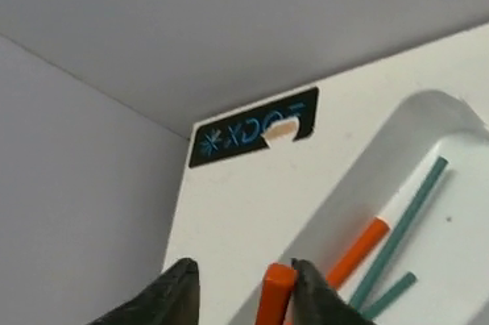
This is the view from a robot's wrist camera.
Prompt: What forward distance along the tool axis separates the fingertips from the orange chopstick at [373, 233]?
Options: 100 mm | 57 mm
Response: 57 mm

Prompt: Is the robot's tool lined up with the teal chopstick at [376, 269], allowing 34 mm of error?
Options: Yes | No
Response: No

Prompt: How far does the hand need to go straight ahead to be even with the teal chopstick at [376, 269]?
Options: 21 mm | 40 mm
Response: 40 mm

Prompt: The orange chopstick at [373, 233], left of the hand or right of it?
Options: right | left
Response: right

